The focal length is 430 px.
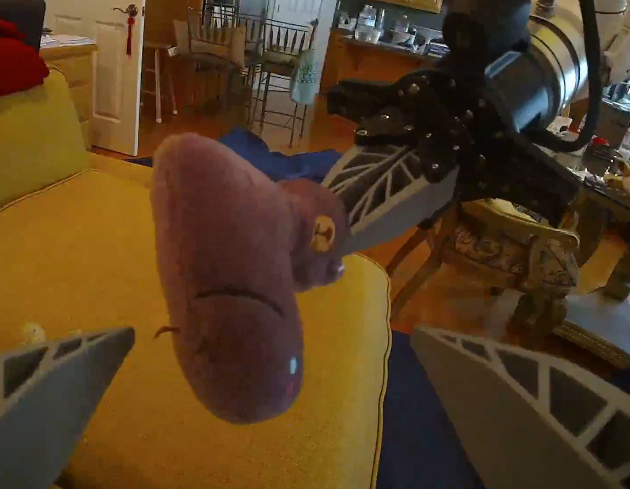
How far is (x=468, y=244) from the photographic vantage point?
1.524 meters

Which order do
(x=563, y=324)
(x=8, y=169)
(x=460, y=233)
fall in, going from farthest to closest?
(x=563, y=324) > (x=460, y=233) > (x=8, y=169)

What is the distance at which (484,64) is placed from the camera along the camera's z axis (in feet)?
0.660

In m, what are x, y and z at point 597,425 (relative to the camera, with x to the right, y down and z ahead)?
(0.046, 0.029, 0.067)

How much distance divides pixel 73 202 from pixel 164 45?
3.094m

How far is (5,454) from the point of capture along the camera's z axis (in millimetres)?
62

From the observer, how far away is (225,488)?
384 millimetres

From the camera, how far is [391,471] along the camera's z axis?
113.3 cm

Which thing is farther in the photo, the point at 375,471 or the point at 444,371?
the point at 375,471

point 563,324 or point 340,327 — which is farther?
point 563,324

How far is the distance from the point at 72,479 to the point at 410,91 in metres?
0.438

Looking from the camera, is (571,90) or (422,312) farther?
(422,312)

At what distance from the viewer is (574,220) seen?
1669 millimetres

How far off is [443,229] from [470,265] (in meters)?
0.160

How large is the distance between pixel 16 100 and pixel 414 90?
2.628 ft

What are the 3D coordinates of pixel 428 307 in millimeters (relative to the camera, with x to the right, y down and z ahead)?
(493, 274, 1889)

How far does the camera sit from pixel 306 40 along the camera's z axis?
3564 mm

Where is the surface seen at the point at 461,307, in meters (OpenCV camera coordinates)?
(0.650, 0.282, 1.935)

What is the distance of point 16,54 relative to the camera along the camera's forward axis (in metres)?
0.698

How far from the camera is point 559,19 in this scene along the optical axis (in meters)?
0.259

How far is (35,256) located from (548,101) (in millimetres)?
635

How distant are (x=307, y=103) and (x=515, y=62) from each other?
10.554 feet

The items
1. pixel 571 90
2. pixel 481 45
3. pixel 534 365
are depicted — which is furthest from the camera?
pixel 571 90
